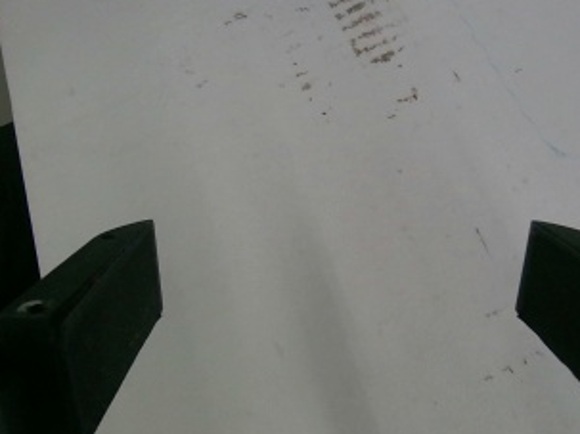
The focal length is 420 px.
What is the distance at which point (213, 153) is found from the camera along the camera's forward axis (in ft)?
0.831

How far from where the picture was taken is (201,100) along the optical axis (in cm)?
26.6

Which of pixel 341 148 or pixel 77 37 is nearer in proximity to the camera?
pixel 341 148

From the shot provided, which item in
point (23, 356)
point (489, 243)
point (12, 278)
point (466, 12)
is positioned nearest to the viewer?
point (23, 356)

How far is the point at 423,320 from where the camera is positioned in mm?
214

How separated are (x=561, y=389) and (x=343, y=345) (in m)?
0.108

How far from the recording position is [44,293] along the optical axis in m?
0.068

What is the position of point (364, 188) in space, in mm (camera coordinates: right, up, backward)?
(43, 17, -240)

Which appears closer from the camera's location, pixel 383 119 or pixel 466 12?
pixel 383 119

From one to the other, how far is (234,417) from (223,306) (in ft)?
0.181

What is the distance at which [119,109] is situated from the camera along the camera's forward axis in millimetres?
268

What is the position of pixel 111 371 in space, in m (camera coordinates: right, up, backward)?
(-0.032, -0.028, -0.076)

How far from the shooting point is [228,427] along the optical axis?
205 mm

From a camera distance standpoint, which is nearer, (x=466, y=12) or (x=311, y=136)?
(x=311, y=136)

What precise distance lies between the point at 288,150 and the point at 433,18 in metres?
0.137

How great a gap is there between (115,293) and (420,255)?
0.180m

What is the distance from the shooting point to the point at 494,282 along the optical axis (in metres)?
0.218

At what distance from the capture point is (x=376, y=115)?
10.00 inches

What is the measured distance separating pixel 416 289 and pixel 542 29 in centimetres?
19.5

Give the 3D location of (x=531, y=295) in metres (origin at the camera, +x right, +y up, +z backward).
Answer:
(0.055, -0.018, -0.093)

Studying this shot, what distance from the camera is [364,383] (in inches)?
8.15

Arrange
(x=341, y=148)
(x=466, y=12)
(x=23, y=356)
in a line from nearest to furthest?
(x=23, y=356)
(x=341, y=148)
(x=466, y=12)

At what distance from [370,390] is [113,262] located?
16.6 cm
